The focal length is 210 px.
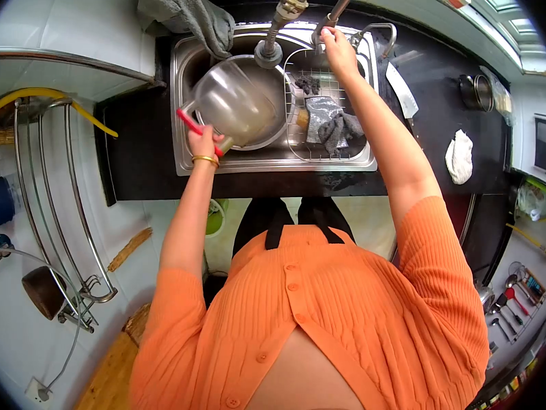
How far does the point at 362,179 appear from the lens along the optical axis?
56.1 cm

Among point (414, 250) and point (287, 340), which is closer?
point (287, 340)

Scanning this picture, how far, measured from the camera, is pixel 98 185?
0.487 m

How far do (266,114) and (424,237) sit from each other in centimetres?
50.6

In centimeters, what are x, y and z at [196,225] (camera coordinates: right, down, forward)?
(-14.5, 4.0, 38.1)

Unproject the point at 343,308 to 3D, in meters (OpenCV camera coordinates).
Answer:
(0.080, 0.115, 0.205)

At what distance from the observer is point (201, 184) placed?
0.404 meters

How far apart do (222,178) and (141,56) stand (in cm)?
46.9

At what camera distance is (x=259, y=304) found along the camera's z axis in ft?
0.753

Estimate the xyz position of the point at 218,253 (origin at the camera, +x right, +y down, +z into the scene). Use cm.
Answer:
(-41.3, 36.9, 152.3)

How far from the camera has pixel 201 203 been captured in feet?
1.317

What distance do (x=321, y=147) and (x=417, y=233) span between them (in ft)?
1.549

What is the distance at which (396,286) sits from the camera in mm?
208

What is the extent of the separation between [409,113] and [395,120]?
1.082 feet

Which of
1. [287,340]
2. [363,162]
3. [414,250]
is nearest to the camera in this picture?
[287,340]

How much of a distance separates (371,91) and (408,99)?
0.327 meters

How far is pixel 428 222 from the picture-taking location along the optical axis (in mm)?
202

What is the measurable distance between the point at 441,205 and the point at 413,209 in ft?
0.139

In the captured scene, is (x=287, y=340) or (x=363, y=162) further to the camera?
(x=363, y=162)

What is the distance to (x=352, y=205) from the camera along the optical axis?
1.382 metres

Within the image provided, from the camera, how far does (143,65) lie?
35.2 centimetres

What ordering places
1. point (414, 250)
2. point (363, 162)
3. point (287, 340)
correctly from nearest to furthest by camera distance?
point (287, 340) < point (414, 250) < point (363, 162)
